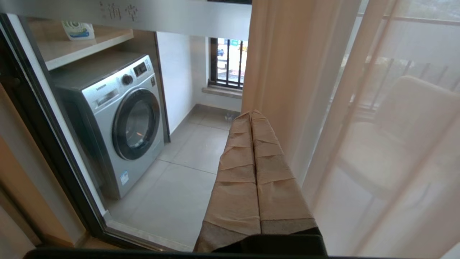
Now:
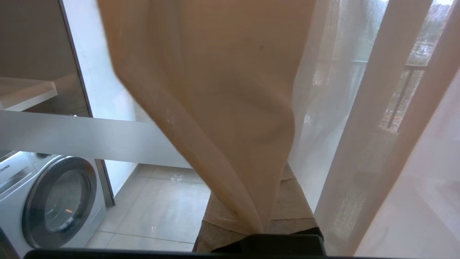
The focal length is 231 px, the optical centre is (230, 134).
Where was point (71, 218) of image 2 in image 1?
[141, 140]
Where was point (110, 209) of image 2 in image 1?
[167, 144]
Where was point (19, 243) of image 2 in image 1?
[111, 150]
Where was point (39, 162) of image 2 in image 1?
[123, 87]
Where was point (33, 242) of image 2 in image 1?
[119, 151]
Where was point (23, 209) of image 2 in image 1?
[112, 122]
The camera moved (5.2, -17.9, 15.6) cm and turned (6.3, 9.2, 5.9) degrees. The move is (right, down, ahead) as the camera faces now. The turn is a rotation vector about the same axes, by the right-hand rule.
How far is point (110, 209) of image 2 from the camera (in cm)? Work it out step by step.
Match in image 1: (167, 144)
Lens distortion: small
With the camera's turn undone = (167, 144) rotated by (-6.3, -9.2, -5.9) degrees = (127, 180)
Shift in y = 180 - 209 = -29 px
Pixels from centre = 180 - 134 = 46 px
Depth = (focal length · move down - pixels from centre · move ahead) / shift = (231 · (-17.9) - 46 · 15.6) / (-29) = (-4134.9 - 717.6) / (-29) = -4852.5 / (-29) = 167.3 cm
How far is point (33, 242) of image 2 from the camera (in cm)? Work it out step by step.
Match in image 1: (119, 151)
Lens distortion: small
With the camera's turn undone = (119, 151) rotated by (-6.3, -9.2, -5.9) degrees = (71, 195)
Shift in y = 195 - 242 = -47 px
Pixels from centre = 195 - 134 = 61 px
Depth = (focal length · move down - pixels from centre · move ahead) / shift = (231 · (-17.9) - 61 · 15.6) / (-47) = (-4134.9 - 951.6) / (-47) = -5086.5 / (-47) = 108.2 cm
